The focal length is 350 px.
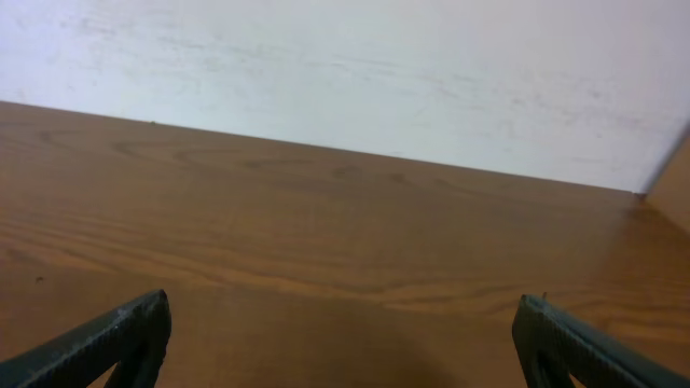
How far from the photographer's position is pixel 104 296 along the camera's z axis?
28.8cm

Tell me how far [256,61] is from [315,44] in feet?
0.321

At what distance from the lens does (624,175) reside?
610 mm

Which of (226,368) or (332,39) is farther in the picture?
(332,39)

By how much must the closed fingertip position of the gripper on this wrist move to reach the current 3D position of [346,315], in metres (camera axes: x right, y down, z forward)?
(0.004, 0.074, 0.215)

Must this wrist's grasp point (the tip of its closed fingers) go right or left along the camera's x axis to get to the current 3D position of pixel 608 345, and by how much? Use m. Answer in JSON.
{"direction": "right", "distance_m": 0.053}

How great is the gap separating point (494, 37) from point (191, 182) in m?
0.477

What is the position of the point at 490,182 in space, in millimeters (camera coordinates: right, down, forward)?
(247, -16, 582)

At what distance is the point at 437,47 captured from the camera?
525 millimetres

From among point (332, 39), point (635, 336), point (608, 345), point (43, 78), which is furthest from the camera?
point (43, 78)

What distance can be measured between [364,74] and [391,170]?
158 mm

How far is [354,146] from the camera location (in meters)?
0.608

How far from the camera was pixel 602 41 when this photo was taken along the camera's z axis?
51.0 cm

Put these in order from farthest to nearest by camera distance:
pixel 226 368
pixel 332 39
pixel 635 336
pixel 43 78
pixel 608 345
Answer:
pixel 43 78, pixel 332 39, pixel 635 336, pixel 226 368, pixel 608 345

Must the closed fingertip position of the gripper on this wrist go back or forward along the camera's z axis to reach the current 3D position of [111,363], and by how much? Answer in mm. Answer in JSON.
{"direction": "back", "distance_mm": 23}

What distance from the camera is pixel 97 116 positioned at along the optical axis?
58.8cm

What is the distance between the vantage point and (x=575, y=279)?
39.8 cm

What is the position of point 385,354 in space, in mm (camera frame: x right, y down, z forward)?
(35, 131, 282)

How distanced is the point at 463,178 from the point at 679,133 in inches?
14.19

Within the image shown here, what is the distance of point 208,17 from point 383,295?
0.469 metres

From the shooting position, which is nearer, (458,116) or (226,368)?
(226,368)

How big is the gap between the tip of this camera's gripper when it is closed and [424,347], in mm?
230

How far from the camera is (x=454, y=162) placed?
0.615 meters

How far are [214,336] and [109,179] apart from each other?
11.09 inches

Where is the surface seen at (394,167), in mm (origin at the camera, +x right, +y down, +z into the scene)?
(86, -41, 580)

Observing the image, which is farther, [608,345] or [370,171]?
[370,171]

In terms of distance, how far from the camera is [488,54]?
0.525 m
